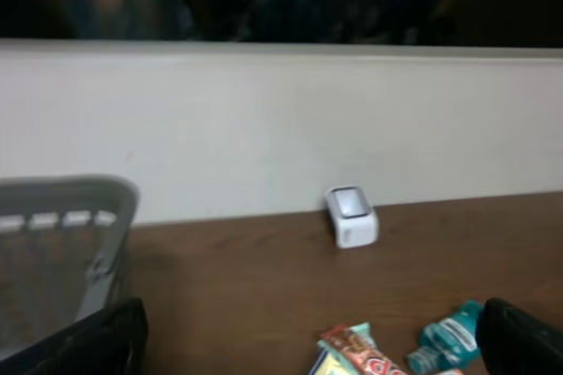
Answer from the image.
to get to the snack bag at pixel <374, 365>, which way does the gripper go and how far on each axis
Round it.
right 9 centimeters, then down 35 centimeters, then forward 25 centimeters
